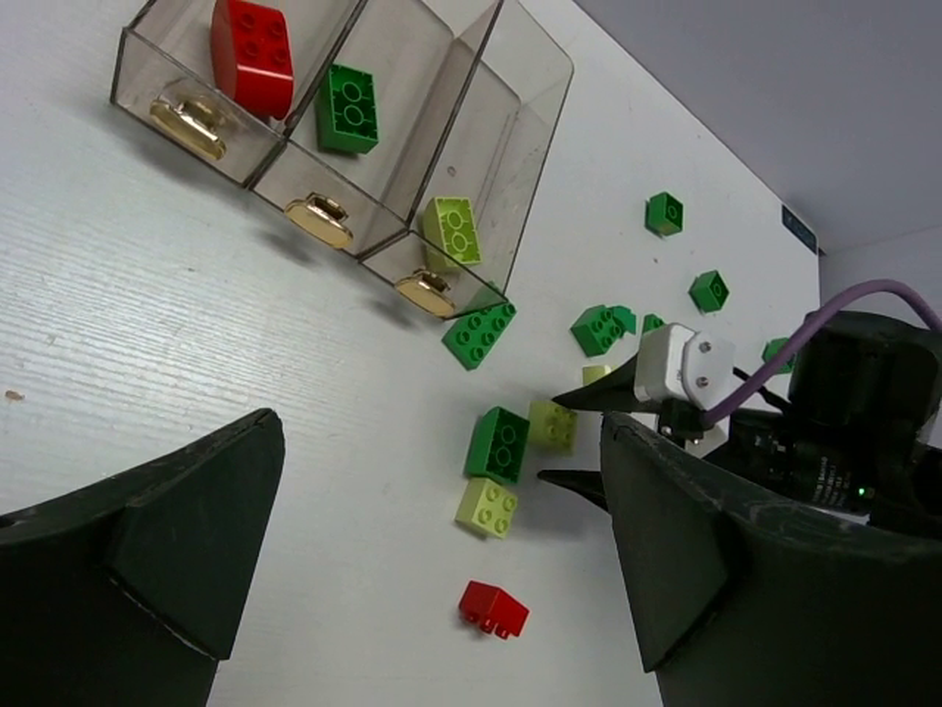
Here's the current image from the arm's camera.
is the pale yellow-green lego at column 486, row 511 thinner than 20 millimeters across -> No
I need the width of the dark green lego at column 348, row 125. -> The dark green lego at column 348, row 125 measures 37 millimeters across.
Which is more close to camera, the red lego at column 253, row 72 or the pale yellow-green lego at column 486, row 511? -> Comparing the red lego at column 253, row 72 with the pale yellow-green lego at column 486, row 511, the nearer to the camera is the red lego.
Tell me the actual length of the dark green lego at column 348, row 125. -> Measured along its longest side, the dark green lego at column 348, row 125 is about 54 millimeters.
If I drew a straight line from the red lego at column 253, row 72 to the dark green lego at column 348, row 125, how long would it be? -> In the real scene, the red lego at column 253, row 72 and the dark green lego at column 348, row 125 are separated by 67 millimeters, point to point.
